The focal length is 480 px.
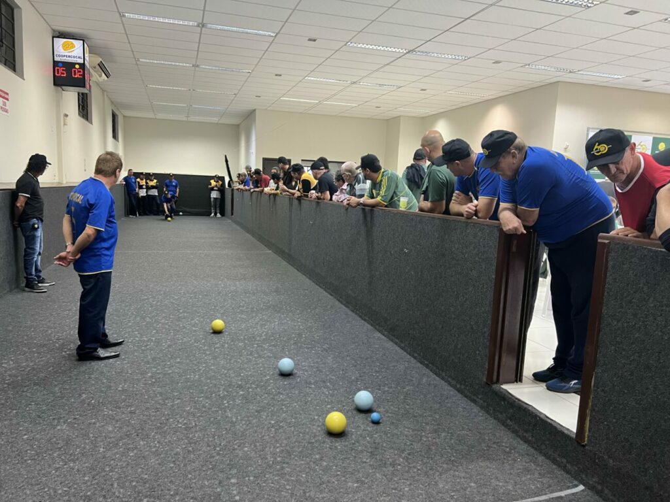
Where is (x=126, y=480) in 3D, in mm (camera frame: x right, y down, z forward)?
(-809, 890, 1863)

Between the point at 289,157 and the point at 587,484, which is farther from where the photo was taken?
the point at 289,157

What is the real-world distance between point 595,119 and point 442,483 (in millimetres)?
10674

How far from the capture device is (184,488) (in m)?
1.82

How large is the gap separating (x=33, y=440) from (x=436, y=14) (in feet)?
22.6

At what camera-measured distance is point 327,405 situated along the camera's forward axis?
258 cm

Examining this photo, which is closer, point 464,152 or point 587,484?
point 587,484

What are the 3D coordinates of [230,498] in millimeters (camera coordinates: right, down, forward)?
(-386, 917, 1776)

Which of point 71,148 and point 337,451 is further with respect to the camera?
point 71,148

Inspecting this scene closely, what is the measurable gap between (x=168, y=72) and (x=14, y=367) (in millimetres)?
9589

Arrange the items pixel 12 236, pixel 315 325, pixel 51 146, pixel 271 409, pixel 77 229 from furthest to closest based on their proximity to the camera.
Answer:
pixel 51 146, pixel 12 236, pixel 315 325, pixel 77 229, pixel 271 409

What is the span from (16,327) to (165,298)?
1325 mm

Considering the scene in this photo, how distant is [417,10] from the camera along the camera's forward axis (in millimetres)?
6723

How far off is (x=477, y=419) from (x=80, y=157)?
10.00 metres

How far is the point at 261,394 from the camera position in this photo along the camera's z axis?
2688mm

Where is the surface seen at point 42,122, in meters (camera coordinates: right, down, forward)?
(-4.48, -1.97, 7.35)

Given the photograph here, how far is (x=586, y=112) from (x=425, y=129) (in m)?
5.98

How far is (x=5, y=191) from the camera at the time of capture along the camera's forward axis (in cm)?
468

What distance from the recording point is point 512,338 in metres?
2.56

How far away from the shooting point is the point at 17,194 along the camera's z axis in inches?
190

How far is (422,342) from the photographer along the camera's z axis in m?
3.26

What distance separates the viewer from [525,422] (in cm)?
229

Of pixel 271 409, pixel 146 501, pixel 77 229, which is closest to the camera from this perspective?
pixel 146 501
